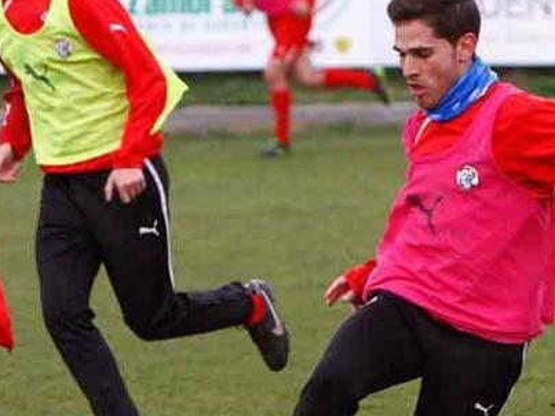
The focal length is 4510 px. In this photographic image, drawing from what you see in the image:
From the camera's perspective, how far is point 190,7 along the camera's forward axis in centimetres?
3808

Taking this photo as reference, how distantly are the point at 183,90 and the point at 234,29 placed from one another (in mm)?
23414

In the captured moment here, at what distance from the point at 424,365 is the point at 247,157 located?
24.7 meters

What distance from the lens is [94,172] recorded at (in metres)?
15.2

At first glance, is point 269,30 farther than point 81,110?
Yes

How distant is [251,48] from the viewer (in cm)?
3842

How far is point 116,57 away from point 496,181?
4.06 meters

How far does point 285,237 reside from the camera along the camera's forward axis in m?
26.9

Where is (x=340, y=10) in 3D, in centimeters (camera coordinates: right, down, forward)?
(54, -168, 3827)

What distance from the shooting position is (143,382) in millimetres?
18477

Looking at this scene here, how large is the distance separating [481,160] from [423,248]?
32 centimetres

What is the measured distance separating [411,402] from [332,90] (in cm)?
2395

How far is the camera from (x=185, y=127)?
39319 millimetres

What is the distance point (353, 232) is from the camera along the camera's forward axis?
89.9 ft

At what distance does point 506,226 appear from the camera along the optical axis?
11002mm

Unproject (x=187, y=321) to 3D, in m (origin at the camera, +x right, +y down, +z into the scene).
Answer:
(-0.31, 0.40, 15.76)

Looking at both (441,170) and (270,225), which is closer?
(441,170)

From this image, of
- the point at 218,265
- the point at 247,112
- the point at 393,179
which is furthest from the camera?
the point at 247,112

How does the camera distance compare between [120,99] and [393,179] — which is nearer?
[120,99]

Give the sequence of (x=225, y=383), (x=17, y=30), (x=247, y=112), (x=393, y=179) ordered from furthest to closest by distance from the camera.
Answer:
(x=247, y=112)
(x=393, y=179)
(x=225, y=383)
(x=17, y=30)

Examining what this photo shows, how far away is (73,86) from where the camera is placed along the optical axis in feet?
49.9

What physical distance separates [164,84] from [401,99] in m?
26.2

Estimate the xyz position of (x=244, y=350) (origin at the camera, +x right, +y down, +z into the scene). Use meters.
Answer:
(-0.15, 0.63, 19.99)
